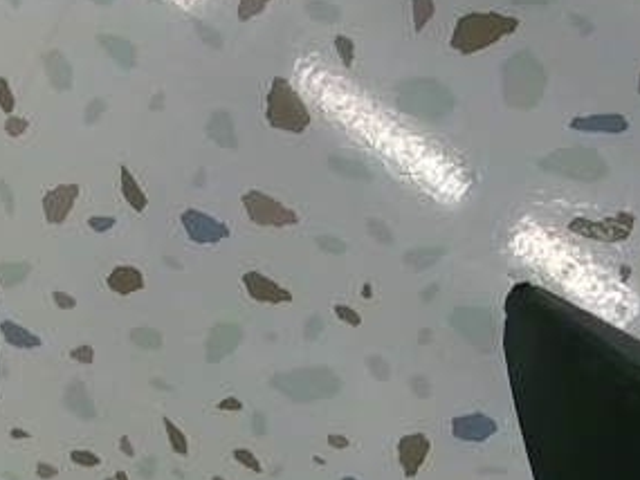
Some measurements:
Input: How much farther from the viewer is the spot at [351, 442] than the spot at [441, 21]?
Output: about 2.5 inches
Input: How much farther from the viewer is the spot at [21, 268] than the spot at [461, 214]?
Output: about 2.1 inches
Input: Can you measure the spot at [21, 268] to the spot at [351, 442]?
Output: about 5.9 inches
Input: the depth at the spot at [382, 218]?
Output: about 12.0 inches
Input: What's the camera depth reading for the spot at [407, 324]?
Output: about 12.5 inches
